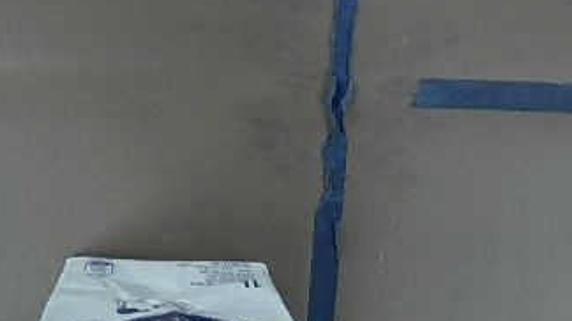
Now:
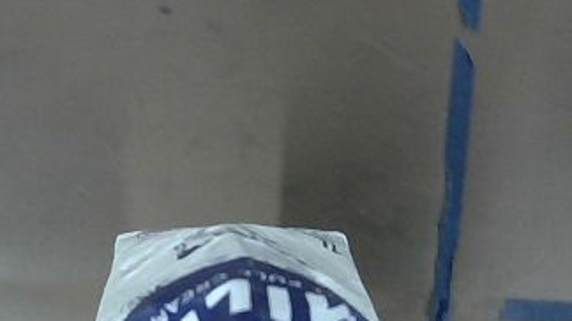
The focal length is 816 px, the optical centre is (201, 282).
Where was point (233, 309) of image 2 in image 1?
moved
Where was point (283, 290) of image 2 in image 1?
moved
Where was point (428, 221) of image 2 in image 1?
out of view
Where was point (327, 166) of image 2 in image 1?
out of view
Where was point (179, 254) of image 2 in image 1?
moved
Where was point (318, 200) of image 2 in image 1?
out of view
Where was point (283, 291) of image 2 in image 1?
moved
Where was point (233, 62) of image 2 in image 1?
out of view
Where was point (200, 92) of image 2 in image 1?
out of view
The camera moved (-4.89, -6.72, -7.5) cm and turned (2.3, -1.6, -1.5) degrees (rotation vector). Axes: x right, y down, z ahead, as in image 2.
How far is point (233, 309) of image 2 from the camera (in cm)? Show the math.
In image 1: it moved, so can't triangulate
Depth by eye ≈ 14.8 cm
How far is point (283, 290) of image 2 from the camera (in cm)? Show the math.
In image 1: it moved, so can't triangulate
Depth by eye ≈ 15.7 cm
